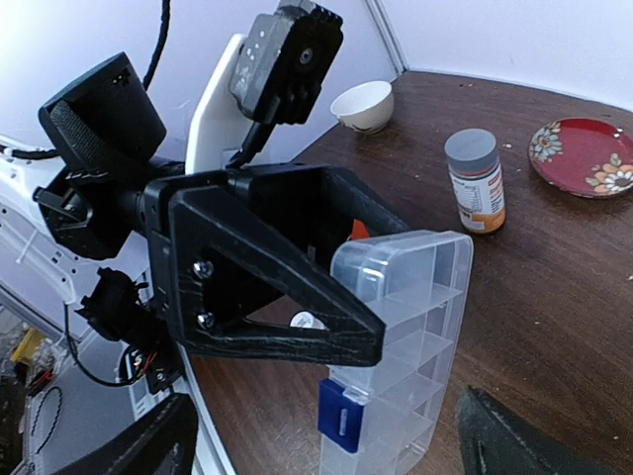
Cropping slivers off the image's upper edge, which object is lost sooner, the blue latch or the grey cap at (471, 147)?

the grey cap

If one arm comes in from the left edge of the photo and another from the right, which arm is nearer to the grey cap at (471, 147), right or left?

right

Should a gripper that must stay clear of the grey cap at (471, 147) avoid moving left from the blue latch, as seen by the camera?

no

Sorting items by how far they are from the camera, closest first, does the grey cap at (471, 147) come after the blue latch?

yes

If a horizontal line sweeps up the photo from its bottom edge, which would it touch first, the grey cap at (471, 147) or the blue latch?

the blue latch

